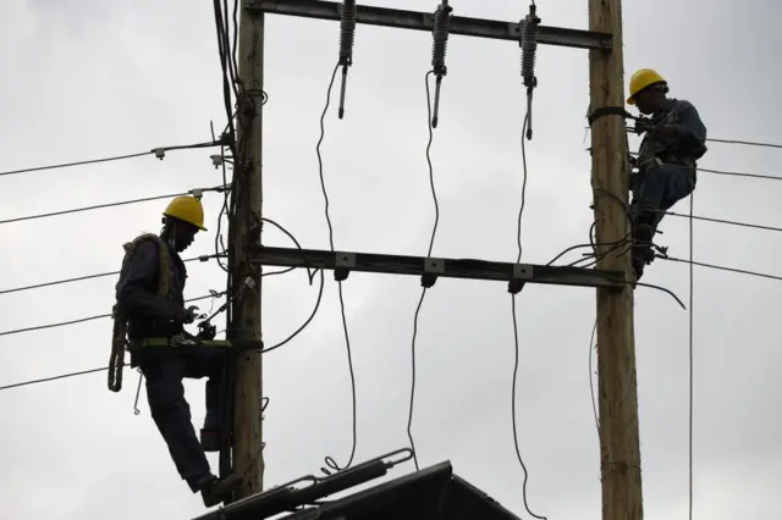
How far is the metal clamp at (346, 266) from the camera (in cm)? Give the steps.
Edges: (340, 251), (340, 282)
Actual span ≈ 19.0 cm
Span in the image = 282 - 251 = 31 px
Focal length ≈ 1630 px
Depth = focal length × actual span / span in the image = 1630 × 19.0 / 31 = 999.0 cm
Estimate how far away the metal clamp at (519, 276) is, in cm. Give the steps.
Edges: (517, 262), (517, 293)
Actual span ≈ 20.2 cm
Span in the image = 293 - 262 = 31 px
Depth = focal length × actual span / span in the image = 1630 × 20.2 / 31 = 1062.1 cm
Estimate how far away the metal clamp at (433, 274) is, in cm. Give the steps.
Edges: (429, 257), (429, 288)
Actual span ≈ 19.9 cm
Span in the image = 288 - 257 = 31 px
Depth = focal length × actual span / span in the image = 1630 × 19.9 / 31 = 1046.4 cm
